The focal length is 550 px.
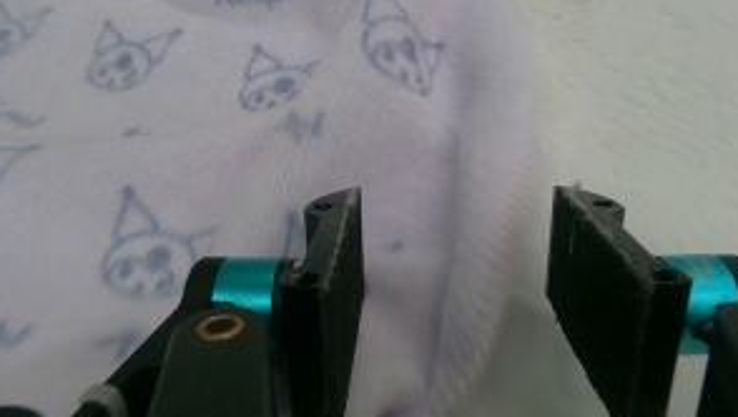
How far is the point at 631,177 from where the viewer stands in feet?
0.392

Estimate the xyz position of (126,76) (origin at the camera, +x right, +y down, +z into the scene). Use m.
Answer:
(-0.068, -0.037, 0.158)

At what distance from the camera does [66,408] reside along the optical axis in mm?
99

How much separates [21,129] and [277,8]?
0.253 feet

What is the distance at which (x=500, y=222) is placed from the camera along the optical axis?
0.098 metres

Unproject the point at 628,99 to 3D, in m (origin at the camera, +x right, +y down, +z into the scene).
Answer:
(0.064, -0.027, 0.130)

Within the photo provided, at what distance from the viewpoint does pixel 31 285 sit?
11.9 cm

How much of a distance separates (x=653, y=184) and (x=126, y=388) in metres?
0.109

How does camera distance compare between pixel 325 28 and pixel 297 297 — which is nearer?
pixel 297 297

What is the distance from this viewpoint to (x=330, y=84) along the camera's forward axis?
0.432 feet

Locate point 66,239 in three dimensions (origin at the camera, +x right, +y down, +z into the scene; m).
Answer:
(-0.067, 0.007, 0.125)

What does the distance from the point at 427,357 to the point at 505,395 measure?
0.78 inches

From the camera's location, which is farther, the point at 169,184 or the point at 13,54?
the point at 13,54

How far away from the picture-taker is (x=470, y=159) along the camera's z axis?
110 millimetres

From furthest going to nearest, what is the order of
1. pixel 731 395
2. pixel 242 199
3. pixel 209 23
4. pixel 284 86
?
pixel 209 23 > pixel 284 86 > pixel 242 199 > pixel 731 395

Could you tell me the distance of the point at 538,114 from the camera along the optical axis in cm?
12.8

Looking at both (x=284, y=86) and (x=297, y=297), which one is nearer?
(x=297, y=297)

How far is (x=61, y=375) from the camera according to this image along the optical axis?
0.103m

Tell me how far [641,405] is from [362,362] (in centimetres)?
4.7

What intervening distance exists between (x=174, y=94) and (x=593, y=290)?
4.70 inches

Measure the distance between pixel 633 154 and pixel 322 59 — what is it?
0.079 meters

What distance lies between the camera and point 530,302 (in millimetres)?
96

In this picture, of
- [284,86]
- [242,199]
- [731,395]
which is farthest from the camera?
[284,86]
